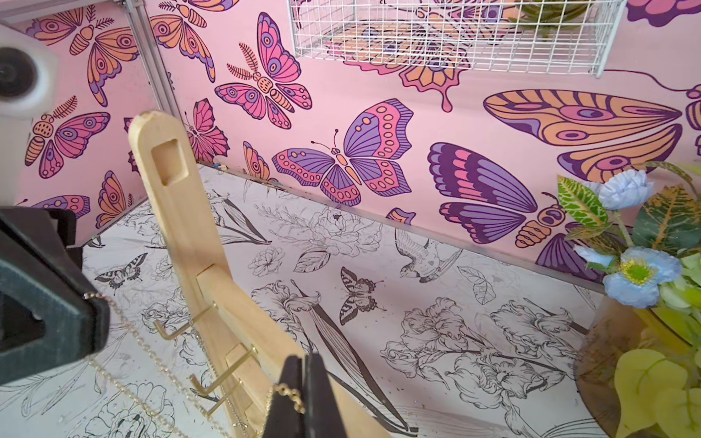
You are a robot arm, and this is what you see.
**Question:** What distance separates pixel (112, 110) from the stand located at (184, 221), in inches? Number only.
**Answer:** 26.6

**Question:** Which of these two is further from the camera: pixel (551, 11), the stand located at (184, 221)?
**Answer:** pixel (551, 11)

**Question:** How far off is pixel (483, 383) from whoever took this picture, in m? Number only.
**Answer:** 0.442

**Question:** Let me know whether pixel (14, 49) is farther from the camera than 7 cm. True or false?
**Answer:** true

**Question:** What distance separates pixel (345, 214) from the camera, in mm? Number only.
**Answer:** 658

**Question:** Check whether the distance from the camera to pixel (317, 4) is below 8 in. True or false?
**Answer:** false

